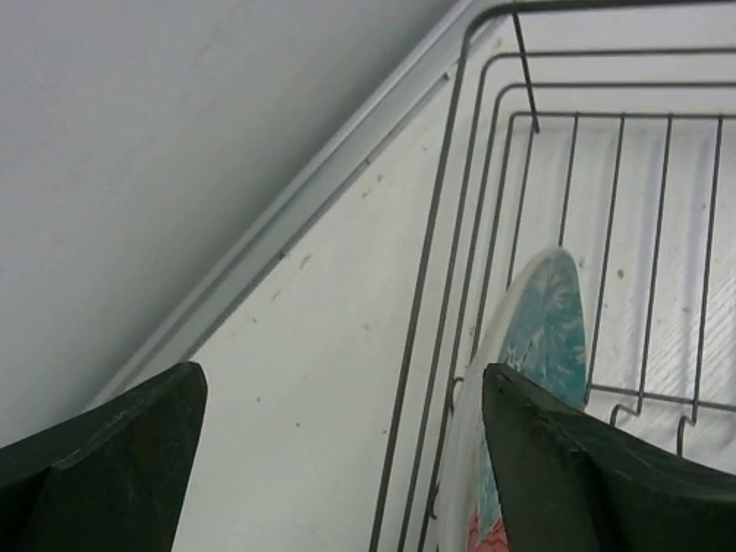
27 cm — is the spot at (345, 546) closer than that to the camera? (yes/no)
No
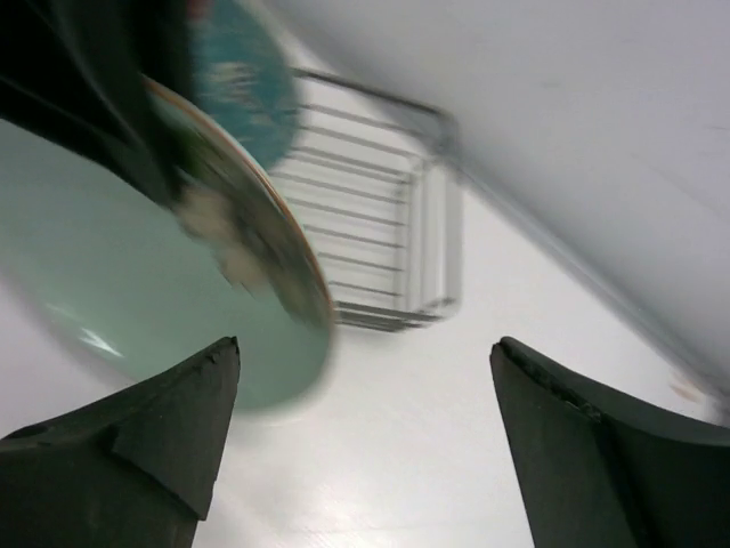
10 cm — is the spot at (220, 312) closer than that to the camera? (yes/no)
No
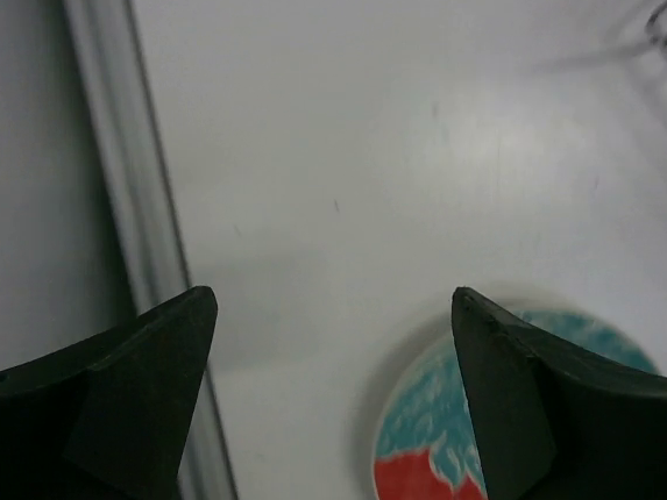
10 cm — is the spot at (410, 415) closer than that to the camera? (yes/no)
No
